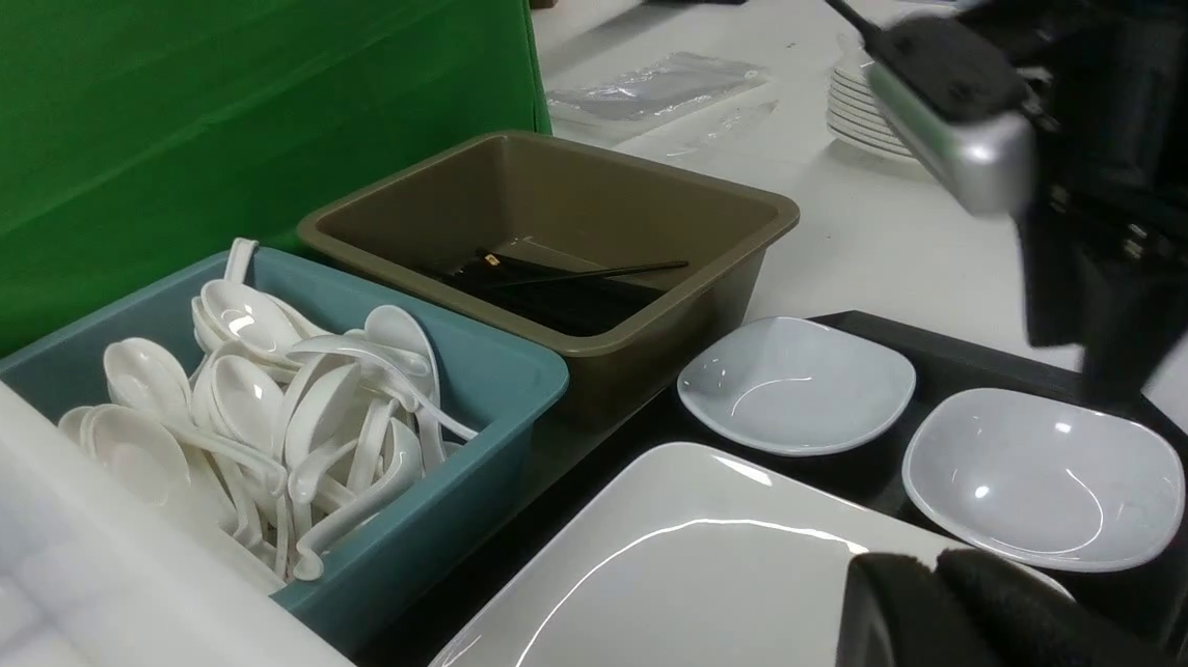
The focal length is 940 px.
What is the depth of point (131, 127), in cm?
58.3
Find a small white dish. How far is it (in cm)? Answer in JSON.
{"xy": [797, 387], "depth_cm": 60.0}
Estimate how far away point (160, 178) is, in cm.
60.7
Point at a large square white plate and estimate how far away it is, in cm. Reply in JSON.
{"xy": [654, 639], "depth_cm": 45.6}
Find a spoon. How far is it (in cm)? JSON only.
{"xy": [317, 345], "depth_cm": 51.7}
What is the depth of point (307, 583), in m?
0.398
